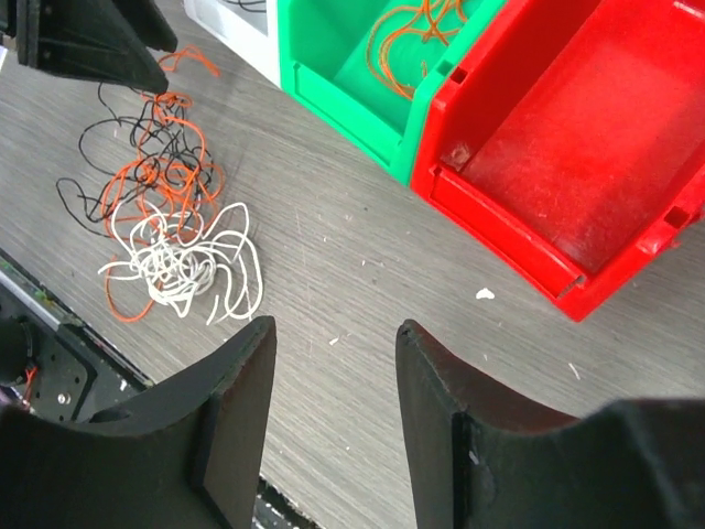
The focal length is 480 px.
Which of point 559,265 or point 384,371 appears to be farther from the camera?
point 384,371

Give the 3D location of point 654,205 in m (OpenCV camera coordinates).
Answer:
(0.162, -0.032, 0.257)

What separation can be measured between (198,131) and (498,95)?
0.814ft

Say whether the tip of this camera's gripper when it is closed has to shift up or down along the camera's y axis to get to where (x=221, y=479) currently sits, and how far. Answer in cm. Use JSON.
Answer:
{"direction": "down", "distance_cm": 1.7}

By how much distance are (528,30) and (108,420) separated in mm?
250

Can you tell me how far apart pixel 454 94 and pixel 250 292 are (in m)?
0.210

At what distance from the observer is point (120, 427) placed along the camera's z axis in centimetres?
6.3

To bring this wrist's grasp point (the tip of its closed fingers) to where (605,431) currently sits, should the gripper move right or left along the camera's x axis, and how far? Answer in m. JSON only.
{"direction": "right", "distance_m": 0.026}

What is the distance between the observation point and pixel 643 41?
0.267 m

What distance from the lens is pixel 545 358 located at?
0.275m

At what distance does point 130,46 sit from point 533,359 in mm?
311

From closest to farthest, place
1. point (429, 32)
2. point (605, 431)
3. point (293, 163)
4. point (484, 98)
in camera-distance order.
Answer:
1. point (605, 431)
2. point (484, 98)
3. point (429, 32)
4. point (293, 163)

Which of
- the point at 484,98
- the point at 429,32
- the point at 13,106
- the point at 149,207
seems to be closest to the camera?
the point at 484,98

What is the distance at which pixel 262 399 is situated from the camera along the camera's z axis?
119 millimetres

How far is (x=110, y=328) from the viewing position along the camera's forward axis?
421 mm

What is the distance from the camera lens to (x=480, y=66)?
0.228 m

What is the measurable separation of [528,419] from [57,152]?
1.759 feet

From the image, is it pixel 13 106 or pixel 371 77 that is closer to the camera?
pixel 371 77

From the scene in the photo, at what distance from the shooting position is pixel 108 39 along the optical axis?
0.288 m

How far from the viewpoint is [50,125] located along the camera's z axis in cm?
48.5

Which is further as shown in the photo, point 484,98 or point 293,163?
point 293,163

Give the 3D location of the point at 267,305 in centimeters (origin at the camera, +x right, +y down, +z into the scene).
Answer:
(-6.4, 3.1, 35.5)

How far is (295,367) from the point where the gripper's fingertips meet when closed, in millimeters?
202

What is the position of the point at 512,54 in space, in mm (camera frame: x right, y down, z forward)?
(81, -106, 243)

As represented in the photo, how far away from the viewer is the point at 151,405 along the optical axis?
0.255 ft

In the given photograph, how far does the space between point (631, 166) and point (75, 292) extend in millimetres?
462

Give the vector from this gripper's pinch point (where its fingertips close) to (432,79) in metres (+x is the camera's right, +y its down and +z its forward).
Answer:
(0.045, -0.110, 0.086)
